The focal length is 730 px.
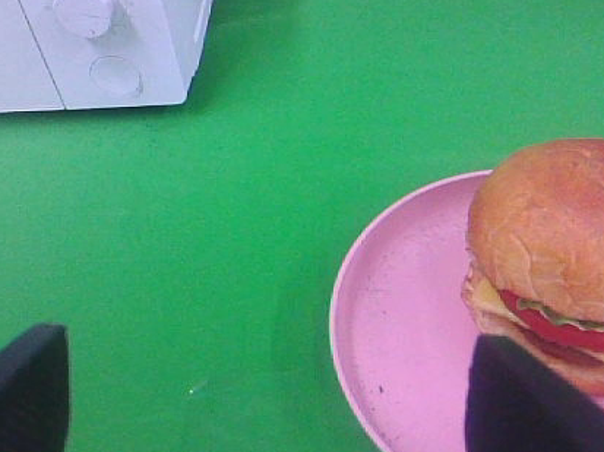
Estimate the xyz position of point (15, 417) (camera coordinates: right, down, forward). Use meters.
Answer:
(-0.039, 0.026, 0.101)

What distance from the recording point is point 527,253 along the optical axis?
1.015ft

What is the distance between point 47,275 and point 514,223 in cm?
29.2

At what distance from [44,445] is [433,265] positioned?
0.33m

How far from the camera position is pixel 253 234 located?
458 mm

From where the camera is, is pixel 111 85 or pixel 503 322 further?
pixel 111 85

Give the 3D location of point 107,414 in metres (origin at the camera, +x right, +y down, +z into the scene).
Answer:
(-0.105, 0.101, 0.397)

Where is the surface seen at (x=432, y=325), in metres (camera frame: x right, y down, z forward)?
(0.070, 0.053, 0.400)

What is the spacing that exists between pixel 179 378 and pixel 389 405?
0.12m

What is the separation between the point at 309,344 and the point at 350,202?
4.04 inches

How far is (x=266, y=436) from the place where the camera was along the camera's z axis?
1.236ft

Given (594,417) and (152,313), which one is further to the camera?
(152,313)

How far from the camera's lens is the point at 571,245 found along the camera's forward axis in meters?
0.30

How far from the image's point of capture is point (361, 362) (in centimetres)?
38.5

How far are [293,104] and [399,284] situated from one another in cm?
17.6

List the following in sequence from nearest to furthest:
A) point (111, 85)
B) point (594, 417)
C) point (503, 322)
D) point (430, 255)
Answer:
point (594, 417) → point (503, 322) → point (430, 255) → point (111, 85)

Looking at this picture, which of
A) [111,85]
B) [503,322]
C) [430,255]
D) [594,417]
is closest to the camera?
[594,417]

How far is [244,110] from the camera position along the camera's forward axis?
20.95 inches

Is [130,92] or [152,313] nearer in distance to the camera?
[152,313]

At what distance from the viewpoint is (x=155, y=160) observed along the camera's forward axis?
0.51 m

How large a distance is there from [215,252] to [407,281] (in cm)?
12.0

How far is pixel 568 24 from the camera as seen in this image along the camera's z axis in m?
0.55

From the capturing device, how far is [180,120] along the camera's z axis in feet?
1.76
